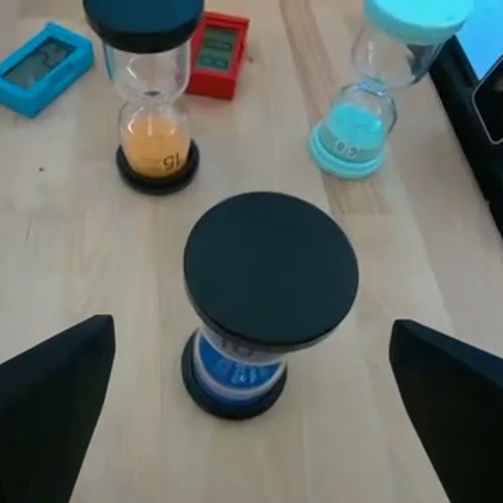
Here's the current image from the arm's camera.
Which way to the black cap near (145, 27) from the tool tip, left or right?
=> left
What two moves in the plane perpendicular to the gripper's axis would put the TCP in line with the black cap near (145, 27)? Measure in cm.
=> left: 3.3 and up: 7.8
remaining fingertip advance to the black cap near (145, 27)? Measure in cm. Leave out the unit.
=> 8.5
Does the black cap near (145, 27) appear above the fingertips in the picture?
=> yes
